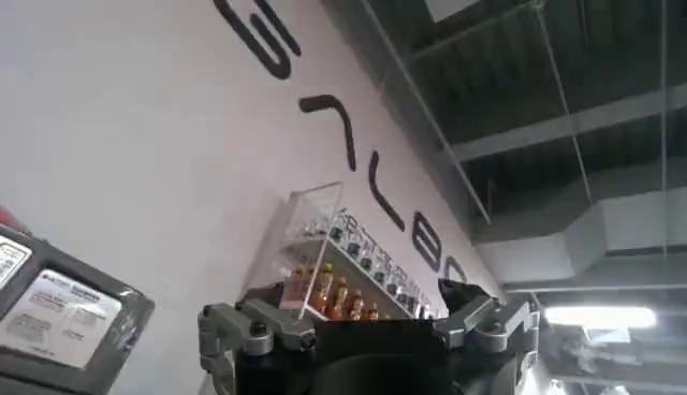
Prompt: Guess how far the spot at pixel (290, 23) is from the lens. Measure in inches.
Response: ~11.8 inches

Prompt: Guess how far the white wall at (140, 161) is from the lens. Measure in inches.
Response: ~7.3 inches

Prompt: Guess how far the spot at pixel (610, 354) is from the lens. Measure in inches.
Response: ~25.1 inches

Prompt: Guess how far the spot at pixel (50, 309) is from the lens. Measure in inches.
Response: ~3.1 inches

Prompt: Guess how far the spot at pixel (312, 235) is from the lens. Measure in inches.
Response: ~9.7 inches

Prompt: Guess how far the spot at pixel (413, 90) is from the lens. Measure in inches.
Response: ~18.2 inches

